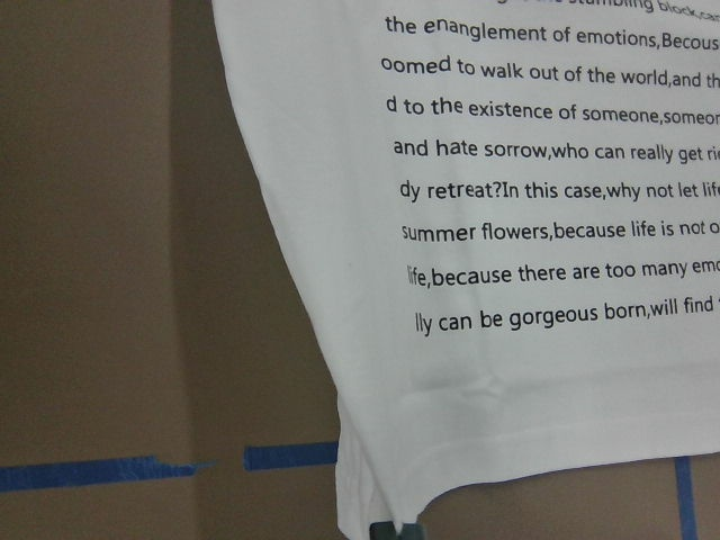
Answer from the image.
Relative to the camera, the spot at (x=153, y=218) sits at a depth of 23.9 cm.
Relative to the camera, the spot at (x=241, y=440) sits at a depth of 23.4 cm.
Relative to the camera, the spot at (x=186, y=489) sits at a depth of 22.7 cm.
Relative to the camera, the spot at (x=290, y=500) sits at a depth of 23.4 cm.
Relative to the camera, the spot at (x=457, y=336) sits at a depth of 25.1 cm.
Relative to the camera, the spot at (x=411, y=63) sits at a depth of 26.0 cm.
